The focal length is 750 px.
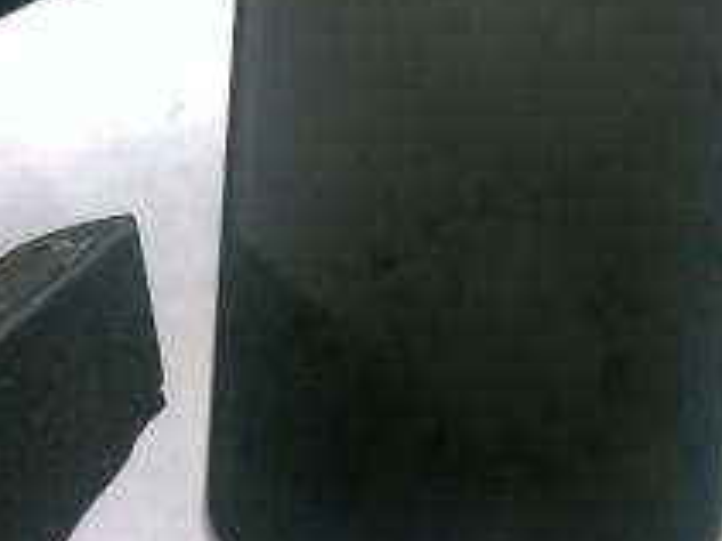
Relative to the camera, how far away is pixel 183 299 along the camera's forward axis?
0.261 m

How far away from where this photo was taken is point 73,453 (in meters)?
0.078

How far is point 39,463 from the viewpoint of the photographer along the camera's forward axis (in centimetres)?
7.3

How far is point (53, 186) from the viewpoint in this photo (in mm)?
321

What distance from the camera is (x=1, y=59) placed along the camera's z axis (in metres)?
0.395

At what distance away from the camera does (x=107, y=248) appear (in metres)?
0.083

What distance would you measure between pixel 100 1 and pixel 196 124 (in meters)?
0.133

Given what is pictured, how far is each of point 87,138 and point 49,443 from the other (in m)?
0.282

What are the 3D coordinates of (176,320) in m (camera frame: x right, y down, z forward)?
(-0.059, 0.016, 0.257)

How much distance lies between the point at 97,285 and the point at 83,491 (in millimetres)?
21

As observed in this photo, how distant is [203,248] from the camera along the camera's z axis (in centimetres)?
27.3

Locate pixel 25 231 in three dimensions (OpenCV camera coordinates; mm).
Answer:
(-128, -16, 309)

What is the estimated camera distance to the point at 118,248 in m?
0.085

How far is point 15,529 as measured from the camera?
7.0 cm

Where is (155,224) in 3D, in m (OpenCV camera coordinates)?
(-0.074, -0.017, 0.288)
